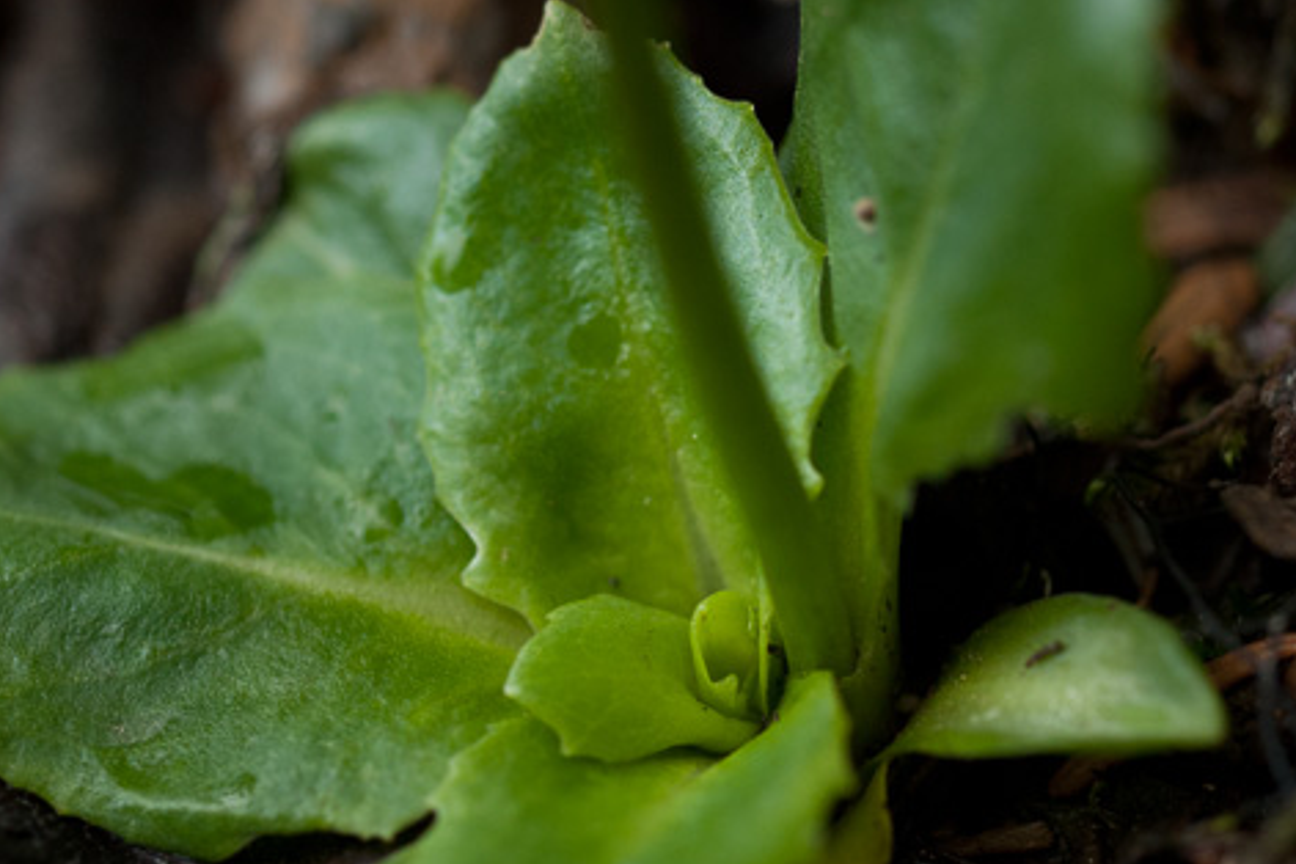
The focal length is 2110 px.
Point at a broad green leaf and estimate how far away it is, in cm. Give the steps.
Position in the image: (598, 342)
Endpoints: (565, 6), (603, 590)
Apparent size = sqrt((603 - 565)^2 + (590 - 6)^2) = 585 px
Actual size ≈ 3.3 cm
Depth = focal length * actual size / apparent size = 2110 * 3.3 / 585 = 11.9 cm
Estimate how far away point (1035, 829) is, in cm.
11.1
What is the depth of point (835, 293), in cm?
11.3
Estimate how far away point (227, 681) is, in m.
0.116
